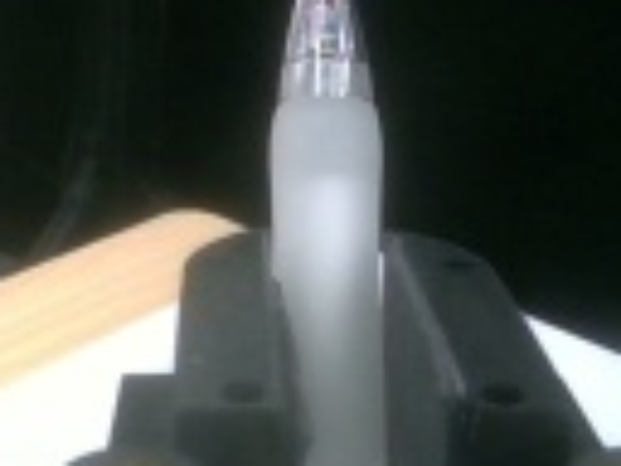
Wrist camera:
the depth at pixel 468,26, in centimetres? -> Around 103.9 centimetres.
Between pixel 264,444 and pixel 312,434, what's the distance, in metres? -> It's about 0.015 metres.
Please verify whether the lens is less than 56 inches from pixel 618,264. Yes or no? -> yes
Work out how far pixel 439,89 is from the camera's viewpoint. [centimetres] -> Roughly 108.0 centimetres from the viewpoint.
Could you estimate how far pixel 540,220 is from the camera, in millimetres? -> Pixel 540,220 sits about 1044 millimetres away.
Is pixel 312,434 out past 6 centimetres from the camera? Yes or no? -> yes
